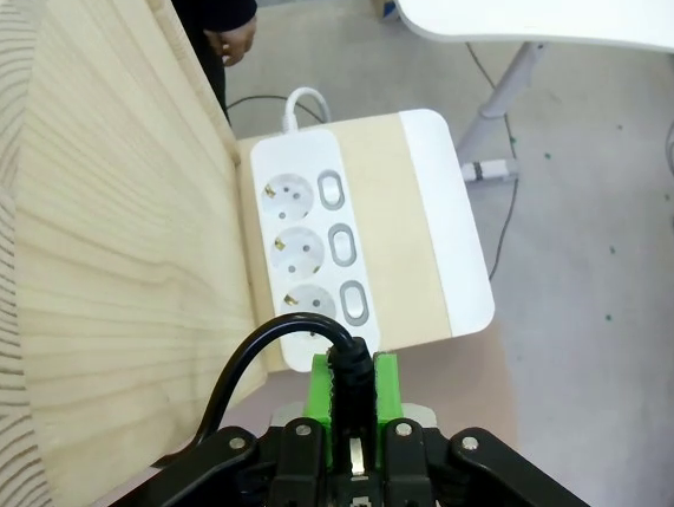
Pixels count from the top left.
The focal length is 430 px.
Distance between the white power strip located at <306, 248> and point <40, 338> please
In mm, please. around 234 millimeters
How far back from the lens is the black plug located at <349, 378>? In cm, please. around 12.7 centimeters
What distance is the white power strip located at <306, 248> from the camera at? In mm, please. around 299 millimeters
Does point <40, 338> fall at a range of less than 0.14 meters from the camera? yes
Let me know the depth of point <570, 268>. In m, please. around 1.304 meters
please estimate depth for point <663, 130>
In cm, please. around 143.7 centimeters
